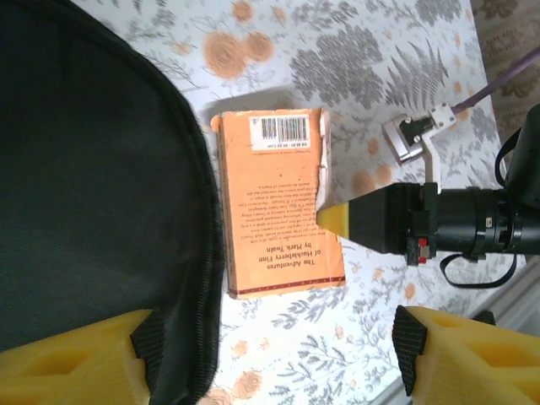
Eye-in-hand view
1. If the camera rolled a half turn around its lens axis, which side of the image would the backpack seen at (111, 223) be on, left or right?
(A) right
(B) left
(A) right
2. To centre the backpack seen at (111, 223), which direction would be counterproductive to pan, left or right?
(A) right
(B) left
(A) right
